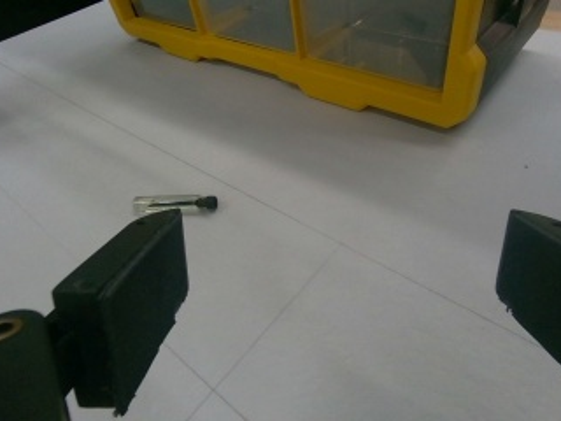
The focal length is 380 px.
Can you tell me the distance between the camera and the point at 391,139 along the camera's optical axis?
0.832 feet

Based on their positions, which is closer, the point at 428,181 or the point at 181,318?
the point at 181,318

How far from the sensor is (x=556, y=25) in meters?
0.328

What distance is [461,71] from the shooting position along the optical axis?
8.14 inches

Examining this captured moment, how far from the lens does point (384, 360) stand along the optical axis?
0.158 metres

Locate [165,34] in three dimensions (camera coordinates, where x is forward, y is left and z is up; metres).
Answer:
(0.389, 0.114, 0.177)

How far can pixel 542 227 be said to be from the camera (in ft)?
0.264

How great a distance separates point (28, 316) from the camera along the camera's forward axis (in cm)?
6.5

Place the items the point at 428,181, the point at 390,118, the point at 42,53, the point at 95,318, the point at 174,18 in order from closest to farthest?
the point at 95,318
the point at 428,181
the point at 390,118
the point at 174,18
the point at 42,53

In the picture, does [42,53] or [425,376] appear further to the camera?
[42,53]

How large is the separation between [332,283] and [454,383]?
0.068 metres

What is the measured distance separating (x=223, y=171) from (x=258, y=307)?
0.360ft

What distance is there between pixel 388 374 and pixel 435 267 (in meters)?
0.059

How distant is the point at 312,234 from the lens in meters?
0.211

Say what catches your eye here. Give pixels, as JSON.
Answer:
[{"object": "vial", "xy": [174, 204]}]

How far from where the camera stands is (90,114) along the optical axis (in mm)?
343

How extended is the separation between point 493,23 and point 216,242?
0.682 ft

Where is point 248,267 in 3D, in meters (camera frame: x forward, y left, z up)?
(0.204, 0.017, -0.030)
